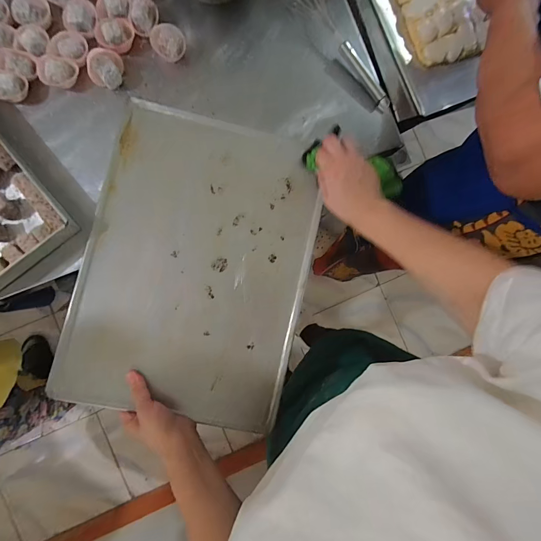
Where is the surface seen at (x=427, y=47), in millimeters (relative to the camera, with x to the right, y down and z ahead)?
(256, -362, 514)

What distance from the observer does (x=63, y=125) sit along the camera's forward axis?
466 millimetres

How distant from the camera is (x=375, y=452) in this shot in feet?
0.654

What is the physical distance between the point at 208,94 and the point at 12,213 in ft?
1.106

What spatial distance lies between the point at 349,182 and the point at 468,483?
354 millimetres

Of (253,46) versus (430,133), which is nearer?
(253,46)

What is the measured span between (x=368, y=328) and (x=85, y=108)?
120.3 cm

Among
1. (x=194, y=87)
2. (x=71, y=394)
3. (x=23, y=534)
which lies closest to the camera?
(x=71, y=394)

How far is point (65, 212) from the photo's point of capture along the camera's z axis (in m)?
0.468

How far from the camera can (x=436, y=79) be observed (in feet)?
1.721

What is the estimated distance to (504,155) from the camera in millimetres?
334

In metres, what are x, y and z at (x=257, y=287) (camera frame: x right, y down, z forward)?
(-0.020, 0.026, 0.490)

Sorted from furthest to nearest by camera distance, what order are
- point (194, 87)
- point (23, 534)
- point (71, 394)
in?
point (23, 534) → point (194, 87) → point (71, 394)

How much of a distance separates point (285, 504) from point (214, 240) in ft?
1.154

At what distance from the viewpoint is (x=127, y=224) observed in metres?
0.469

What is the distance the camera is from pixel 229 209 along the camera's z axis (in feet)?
1.612

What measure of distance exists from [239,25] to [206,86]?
0.379ft

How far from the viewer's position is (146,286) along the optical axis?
0.469 m

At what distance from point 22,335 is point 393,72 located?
153.5 cm

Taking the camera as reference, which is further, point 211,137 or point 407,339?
point 407,339

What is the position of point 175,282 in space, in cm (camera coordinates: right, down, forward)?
(-14.4, 1.8, 47.6)

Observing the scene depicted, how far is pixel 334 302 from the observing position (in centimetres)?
130.7

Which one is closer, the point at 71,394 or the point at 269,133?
the point at 71,394
